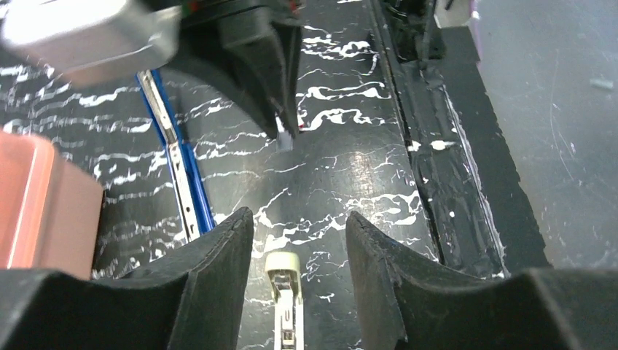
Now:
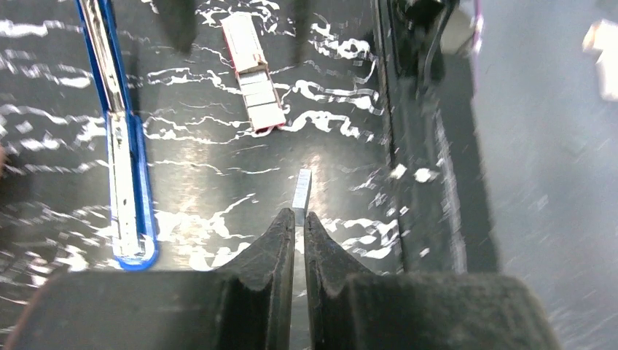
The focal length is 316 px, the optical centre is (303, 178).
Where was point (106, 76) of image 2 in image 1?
[161, 118]
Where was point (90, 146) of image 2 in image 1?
[157, 174]
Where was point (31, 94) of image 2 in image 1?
[113, 144]
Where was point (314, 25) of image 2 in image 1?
[317, 39]
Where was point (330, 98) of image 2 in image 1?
[340, 96]
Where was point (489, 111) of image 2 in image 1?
[497, 73]
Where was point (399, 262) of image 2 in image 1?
[428, 225]
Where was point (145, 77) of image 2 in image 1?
[189, 113]
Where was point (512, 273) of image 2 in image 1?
[548, 223]
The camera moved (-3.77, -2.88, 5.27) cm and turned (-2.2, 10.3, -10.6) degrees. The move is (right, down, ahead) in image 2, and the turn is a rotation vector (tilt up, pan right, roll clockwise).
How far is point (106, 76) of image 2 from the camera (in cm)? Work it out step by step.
Match in image 1: (161, 118)
Lens distortion: small
Corrected for the turn = (161, 118) rotated by (2.2, -10.3, 10.6) degrees = (101, 65)
Disparity in y = 65 - 76 = -11 px
Pixels from centre = 65 - 178 = -113 px
Depth = (focal length * move down - pixels from centre * move ahead) / disparity = (316 * (-2.88) - (-113) * 5.27) / (-11) = (-910.08 - (-595.51)) / (-11) = -314.57 / (-11) = 28.6 cm
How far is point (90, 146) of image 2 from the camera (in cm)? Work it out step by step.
Match in image 1: (157, 174)
Lens distortion: small
Corrected for the turn = (157, 174) rotated by (2.2, -10.3, 10.6) degrees = (86, 125)
Disparity in y = 125 - 146 = -21 px
Pixels from centre = 125 - 178 = -53 px
Depth = (focal length * move down - pixels from centre * move ahead) / disparity = (316 * (-2.88) - (-53) * 5.27) / (-21) = (-910.08 - (-279.31)) / (-21) = -630.77 / (-21) = 30.0 cm
